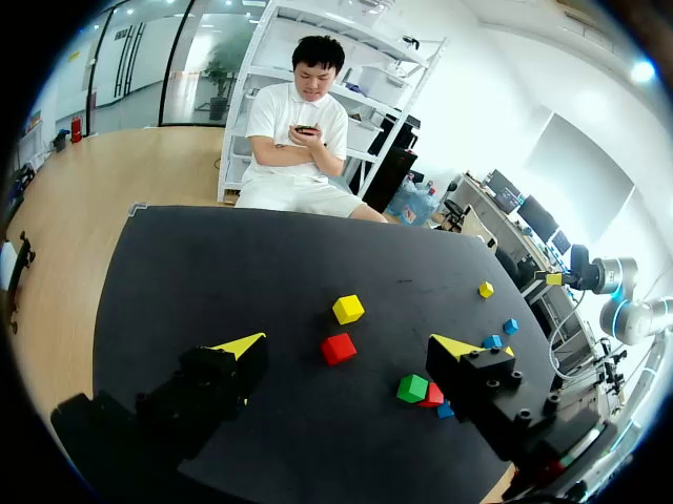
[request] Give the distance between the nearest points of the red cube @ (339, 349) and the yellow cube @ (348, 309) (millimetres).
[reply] 27
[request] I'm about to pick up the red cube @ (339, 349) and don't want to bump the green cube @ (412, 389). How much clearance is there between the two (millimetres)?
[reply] 85
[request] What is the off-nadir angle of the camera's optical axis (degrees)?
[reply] 49
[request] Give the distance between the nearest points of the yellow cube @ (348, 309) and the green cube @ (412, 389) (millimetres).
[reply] 111
